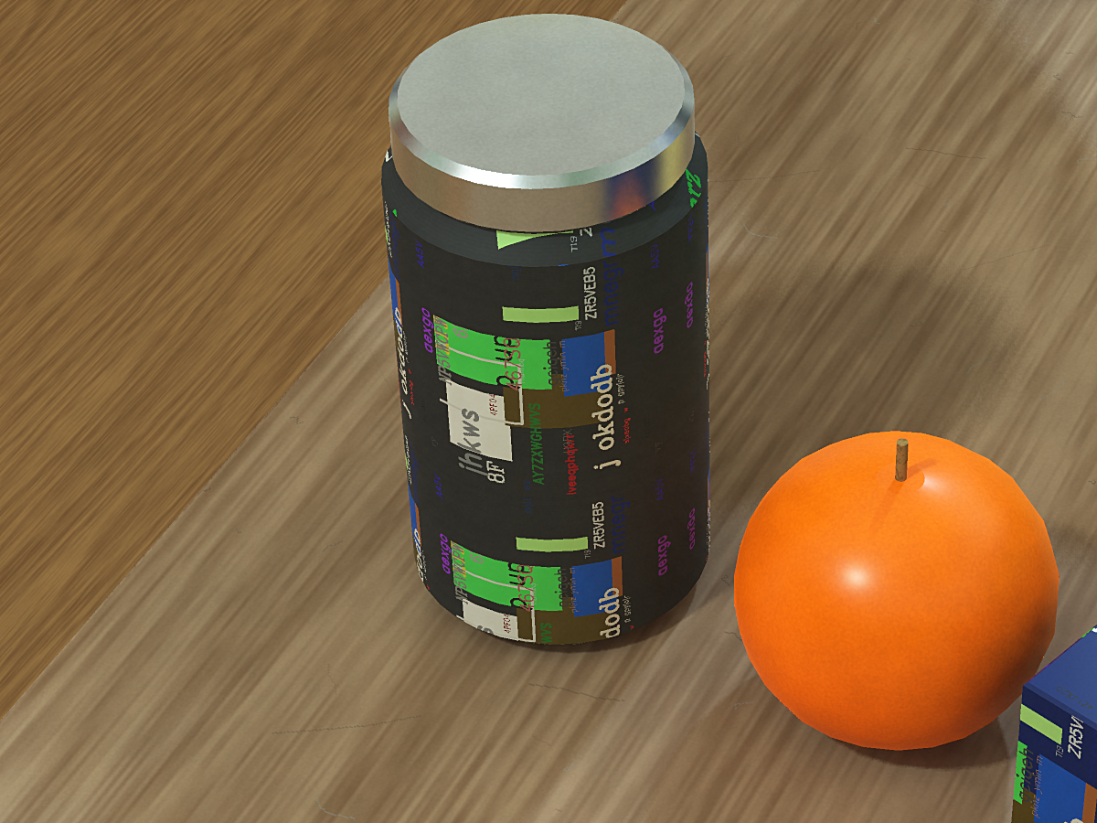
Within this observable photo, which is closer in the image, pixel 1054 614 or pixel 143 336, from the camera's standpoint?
pixel 1054 614

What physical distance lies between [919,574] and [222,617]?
178 mm

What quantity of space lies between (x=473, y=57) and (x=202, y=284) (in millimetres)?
1665

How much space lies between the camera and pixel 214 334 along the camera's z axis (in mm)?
2277

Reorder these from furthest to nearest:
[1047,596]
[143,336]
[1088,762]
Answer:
[143,336] → [1047,596] → [1088,762]

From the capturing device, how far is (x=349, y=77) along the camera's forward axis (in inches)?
99.67

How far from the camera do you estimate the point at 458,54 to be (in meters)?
0.677

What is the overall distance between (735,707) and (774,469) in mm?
84

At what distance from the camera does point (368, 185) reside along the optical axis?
241.4 centimetres

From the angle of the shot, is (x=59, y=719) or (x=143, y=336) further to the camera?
(x=143, y=336)

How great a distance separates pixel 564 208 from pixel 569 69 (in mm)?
42

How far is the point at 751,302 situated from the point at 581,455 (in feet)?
0.508

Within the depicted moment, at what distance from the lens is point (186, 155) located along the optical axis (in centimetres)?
245.4

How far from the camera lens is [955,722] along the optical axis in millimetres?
671

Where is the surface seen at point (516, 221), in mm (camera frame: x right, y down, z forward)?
(-7, -40, 647)

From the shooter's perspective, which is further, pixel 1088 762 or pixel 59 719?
pixel 59 719

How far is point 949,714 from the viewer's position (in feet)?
2.188

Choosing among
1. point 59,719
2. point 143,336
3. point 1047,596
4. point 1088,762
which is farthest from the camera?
point 143,336

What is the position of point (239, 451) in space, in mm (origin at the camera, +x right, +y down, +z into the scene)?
(-78, 10, 788)

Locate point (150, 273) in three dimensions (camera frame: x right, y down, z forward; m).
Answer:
(-0.300, -0.104, 2.337)

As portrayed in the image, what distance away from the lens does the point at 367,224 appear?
2.375 m

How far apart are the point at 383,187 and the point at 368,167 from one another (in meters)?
1.767

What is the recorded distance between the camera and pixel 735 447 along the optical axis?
781mm
